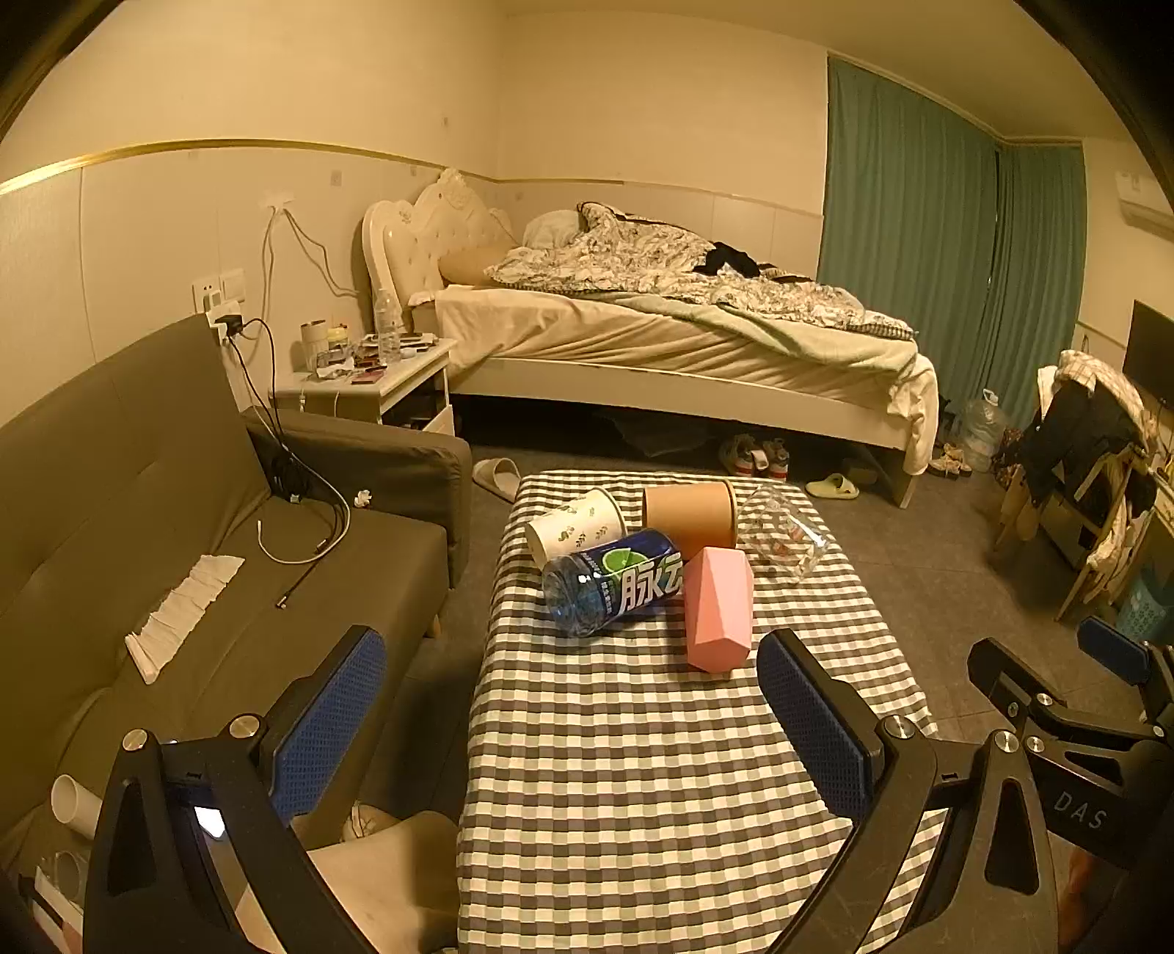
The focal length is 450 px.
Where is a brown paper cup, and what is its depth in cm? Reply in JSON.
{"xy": [695, 514], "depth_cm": 42.1}
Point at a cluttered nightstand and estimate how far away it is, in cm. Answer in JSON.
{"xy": [397, 395], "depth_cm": 109.7}
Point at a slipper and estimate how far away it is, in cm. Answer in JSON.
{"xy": [833, 488], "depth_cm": 154.3}
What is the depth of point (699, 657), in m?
0.34
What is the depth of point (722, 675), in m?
0.35
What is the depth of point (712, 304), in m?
1.35
